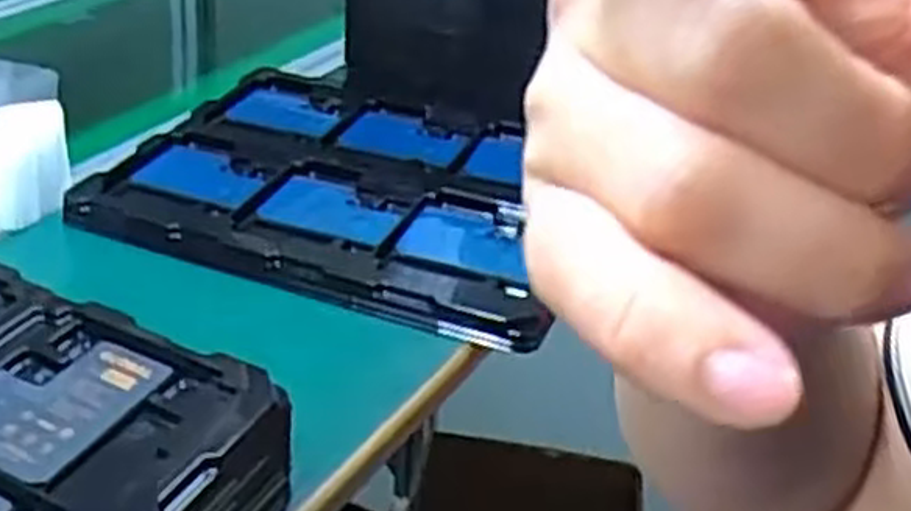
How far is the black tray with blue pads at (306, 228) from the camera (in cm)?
77.1
